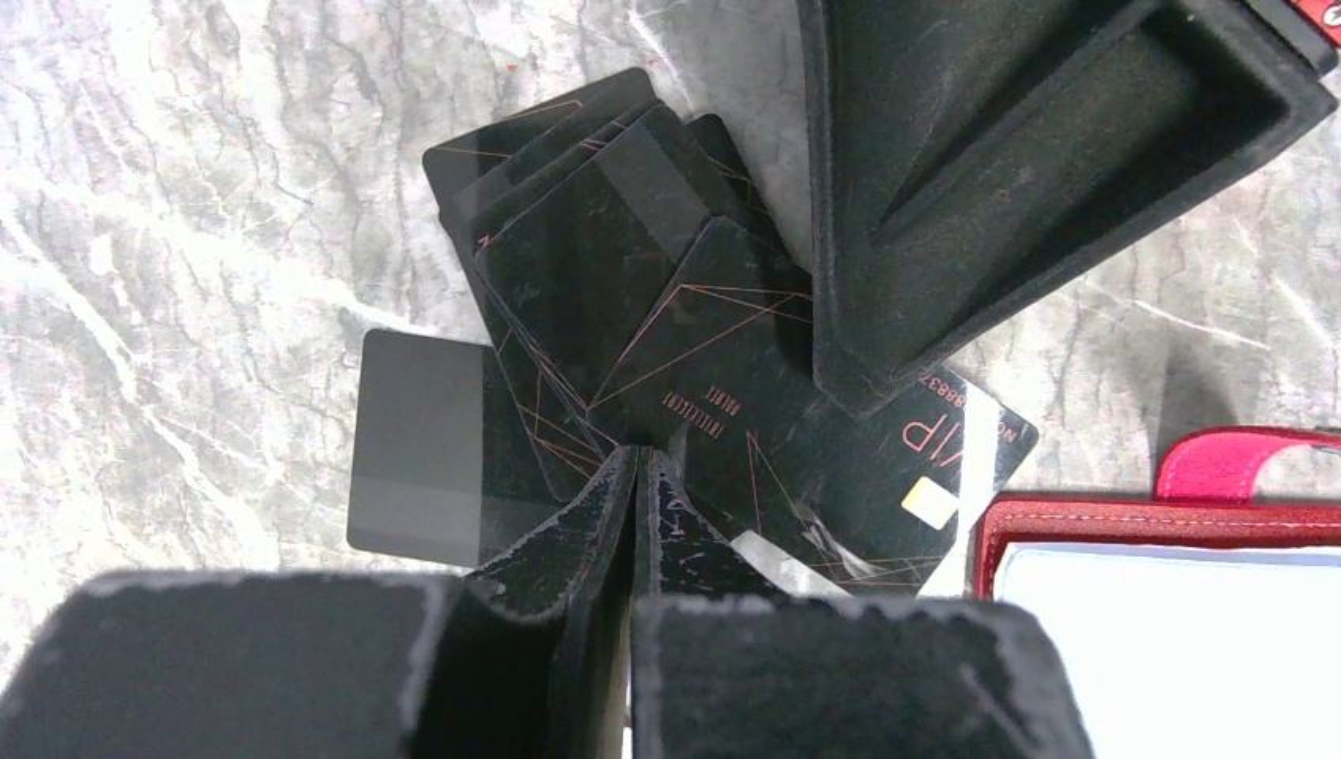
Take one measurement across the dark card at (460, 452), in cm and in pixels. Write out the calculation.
Actual size ~ 4.3 cm
Endpoints: (354, 440), (535, 461)
Size in the image = sqrt((535 - 354)**2 + (461 - 440)**2) = 182 px
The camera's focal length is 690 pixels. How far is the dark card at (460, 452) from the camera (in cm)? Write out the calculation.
Distance from the camera = focal length * actual size / size in the image = 690 * 4.3 / 182 = 16.3 cm
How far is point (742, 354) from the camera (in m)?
0.15
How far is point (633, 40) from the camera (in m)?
0.15
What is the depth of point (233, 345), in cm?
15.9
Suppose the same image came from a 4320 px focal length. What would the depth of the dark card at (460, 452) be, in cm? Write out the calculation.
Distance from the camera = focal length * actual size / size in the image = 4320 * 4.3 / 182 = 102.1 cm
